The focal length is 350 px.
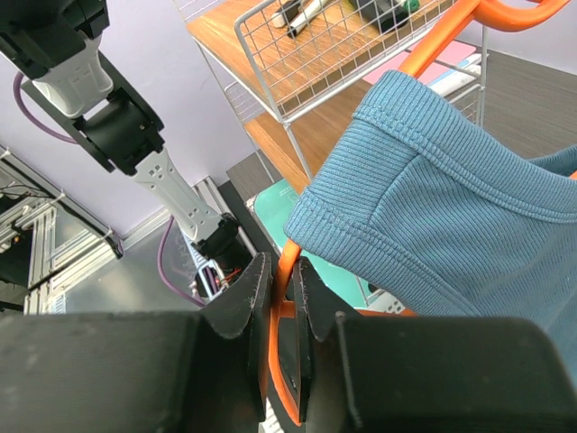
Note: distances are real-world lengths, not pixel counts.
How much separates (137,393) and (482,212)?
12.5 centimetres

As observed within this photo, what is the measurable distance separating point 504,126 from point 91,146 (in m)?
0.729

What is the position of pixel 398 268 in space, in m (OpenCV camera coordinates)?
(0.037, 0.018, 0.121)

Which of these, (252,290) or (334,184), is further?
(334,184)

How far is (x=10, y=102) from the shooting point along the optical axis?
65.6 centimetres

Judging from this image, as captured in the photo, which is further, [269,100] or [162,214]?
[162,214]

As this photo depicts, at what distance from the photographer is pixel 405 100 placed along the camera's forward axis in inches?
4.32

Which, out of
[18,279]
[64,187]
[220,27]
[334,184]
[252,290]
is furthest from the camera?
[18,279]

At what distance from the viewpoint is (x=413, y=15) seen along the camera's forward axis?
0.886ft

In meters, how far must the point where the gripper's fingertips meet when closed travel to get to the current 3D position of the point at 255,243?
0.618

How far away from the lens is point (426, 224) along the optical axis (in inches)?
4.77

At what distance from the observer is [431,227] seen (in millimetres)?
122

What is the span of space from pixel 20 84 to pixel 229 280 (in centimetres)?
46.7

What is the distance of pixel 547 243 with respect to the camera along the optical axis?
0.445ft

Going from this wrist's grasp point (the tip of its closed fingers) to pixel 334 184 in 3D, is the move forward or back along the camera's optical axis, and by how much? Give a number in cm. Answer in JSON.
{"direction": "back", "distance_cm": 3.0}

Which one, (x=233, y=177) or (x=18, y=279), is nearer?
(x=233, y=177)

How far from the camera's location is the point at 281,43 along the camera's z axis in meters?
0.320

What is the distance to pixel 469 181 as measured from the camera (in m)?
0.118

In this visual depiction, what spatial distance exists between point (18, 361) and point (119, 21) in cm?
80.4

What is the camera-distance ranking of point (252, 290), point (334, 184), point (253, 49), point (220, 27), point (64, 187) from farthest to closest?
1. point (64, 187)
2. point (220, 27)
3. point (253, 49)
4. point (334, 184)
5. point (252, 290)

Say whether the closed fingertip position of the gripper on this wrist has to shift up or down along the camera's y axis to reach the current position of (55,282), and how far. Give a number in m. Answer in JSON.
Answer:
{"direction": "down", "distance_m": 0.155}

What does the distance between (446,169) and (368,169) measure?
2.5cm

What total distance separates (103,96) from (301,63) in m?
0.241

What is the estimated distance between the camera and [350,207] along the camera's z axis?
0.388 feet

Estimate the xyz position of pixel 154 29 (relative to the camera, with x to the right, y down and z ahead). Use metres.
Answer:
(-0.273, -0.376, 0.705)

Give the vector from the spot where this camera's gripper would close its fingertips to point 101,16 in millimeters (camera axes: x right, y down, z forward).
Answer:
(-119, -147, 76)

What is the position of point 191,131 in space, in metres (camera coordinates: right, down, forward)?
(-0.242, -0.209, 0.869)
